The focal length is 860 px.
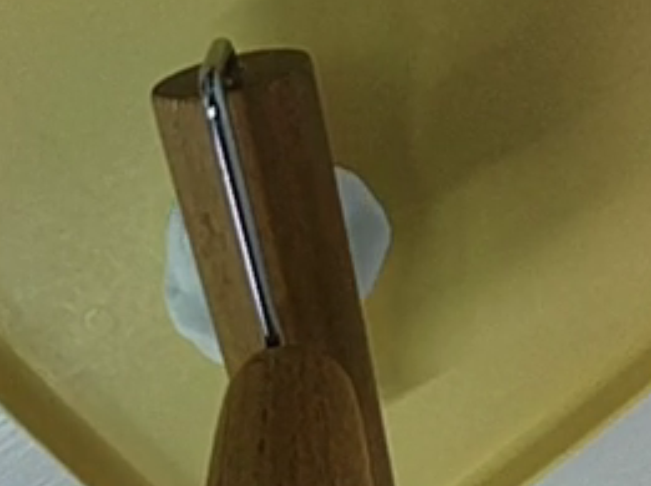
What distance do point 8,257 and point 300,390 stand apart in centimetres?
12.8

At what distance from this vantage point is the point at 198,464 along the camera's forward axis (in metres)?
0.24

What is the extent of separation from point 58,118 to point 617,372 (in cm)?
16.7

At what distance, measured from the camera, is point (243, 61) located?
15.9cm

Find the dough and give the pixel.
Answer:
(360, 240)

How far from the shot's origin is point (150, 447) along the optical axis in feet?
0.78

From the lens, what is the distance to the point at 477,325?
22.8cm

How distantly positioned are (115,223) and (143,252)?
1.1 centimetres

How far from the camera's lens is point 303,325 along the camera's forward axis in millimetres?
153

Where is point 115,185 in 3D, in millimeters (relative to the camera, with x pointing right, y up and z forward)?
(-54, 15, 217)

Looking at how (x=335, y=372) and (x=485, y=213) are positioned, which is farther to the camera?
(x=485, y=213)

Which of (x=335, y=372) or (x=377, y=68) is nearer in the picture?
(x=335, y=372)

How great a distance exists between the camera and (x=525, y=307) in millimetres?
226

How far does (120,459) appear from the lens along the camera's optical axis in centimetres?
23.8

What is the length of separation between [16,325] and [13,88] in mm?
66

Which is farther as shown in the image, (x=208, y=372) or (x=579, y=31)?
(x=208, y=372)

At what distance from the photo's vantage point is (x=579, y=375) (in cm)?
23.2

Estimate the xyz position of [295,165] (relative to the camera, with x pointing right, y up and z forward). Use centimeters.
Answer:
(-0.5, 1.4, 15.1)
